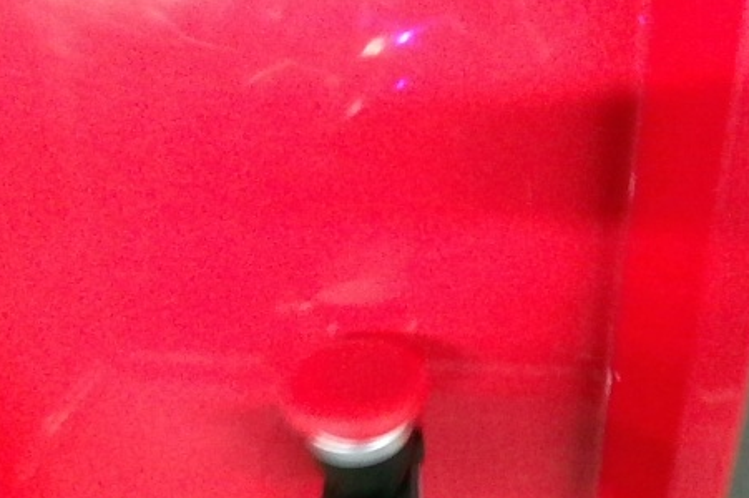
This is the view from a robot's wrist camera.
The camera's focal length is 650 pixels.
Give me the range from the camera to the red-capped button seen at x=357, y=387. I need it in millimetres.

About 169mm.

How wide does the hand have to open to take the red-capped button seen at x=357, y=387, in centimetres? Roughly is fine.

About 4cm.

